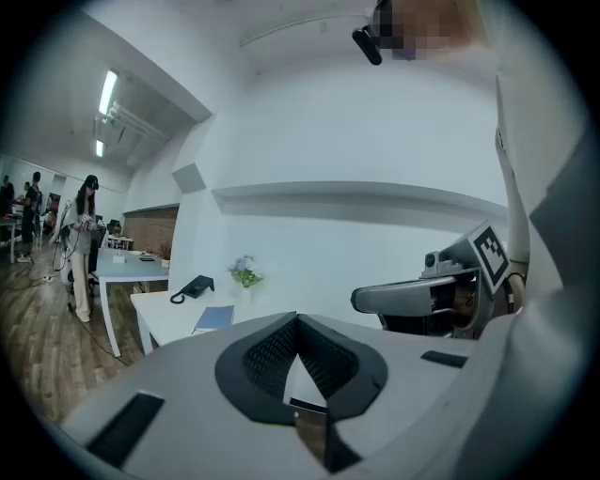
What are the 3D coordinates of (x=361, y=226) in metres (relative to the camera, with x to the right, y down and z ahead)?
(0.321, -0.069, 0.703)

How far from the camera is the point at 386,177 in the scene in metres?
0.53

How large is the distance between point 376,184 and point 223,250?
1.06 metres

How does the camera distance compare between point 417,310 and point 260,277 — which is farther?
point 260,277

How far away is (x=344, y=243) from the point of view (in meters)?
0.72

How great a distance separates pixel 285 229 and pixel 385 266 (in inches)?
22.96

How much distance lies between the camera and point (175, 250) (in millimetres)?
939

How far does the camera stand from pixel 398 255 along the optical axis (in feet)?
2.05

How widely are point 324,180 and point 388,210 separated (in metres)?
0.37

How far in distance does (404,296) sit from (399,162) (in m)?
0.68

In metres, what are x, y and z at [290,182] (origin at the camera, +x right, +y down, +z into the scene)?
(-0.051, -0.296, 0.699)

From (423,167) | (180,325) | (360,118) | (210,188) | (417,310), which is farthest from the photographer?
(210,188)

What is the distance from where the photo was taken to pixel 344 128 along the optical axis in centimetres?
61.7

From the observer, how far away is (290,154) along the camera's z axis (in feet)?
2.31

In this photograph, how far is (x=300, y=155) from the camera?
68.2cm

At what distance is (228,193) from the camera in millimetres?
965

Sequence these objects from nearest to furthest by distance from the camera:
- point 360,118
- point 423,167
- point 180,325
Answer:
1. point 180,325
2. point 423,167
3. point 360,118

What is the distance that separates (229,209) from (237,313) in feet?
2.44

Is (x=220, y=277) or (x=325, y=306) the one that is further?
(x=220, y=277)

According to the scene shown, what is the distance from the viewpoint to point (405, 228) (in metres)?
0.62

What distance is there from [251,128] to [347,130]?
2.278 feet

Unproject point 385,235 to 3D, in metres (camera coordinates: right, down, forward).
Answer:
(0.433, -0.024, 0.658)

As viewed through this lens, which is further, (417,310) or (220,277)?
(220,277)
